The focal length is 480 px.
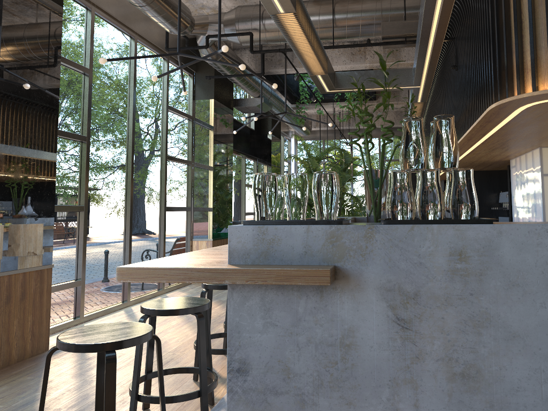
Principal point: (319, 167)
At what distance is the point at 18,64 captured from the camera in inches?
162

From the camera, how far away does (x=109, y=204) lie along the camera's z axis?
20.0ft

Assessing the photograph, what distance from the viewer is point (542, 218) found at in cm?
594

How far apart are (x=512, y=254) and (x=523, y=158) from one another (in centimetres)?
553

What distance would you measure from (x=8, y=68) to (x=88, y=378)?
8.57ft

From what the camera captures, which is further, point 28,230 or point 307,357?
point 28,230

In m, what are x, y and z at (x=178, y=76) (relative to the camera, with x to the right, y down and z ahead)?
(-2.42, -1.55, 8.14)

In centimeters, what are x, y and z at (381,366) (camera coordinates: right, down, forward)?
(23, 72, 173)

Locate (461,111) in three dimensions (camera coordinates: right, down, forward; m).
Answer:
(1.64, -0.65, 5.51)

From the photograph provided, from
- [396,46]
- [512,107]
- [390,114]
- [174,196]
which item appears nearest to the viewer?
[512,107]

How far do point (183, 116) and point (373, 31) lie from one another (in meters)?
3.79

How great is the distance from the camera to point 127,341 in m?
2.09

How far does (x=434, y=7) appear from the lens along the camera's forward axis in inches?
98.3

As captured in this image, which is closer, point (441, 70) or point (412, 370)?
point (412, 370)

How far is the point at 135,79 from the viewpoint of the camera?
6.68 metres

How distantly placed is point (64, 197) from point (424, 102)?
4035 mm

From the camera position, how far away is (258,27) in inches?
246

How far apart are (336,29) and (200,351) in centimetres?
452

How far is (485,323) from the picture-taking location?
5.53 feet

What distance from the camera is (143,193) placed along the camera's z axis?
6.92 metres

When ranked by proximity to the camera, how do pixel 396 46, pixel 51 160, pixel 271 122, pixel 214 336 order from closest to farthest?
pixel 214 336 < pixel 51 160 < pixel 396 46 < pixel 271 122

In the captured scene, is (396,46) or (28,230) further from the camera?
(396,46)

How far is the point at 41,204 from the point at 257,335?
11.2 feet
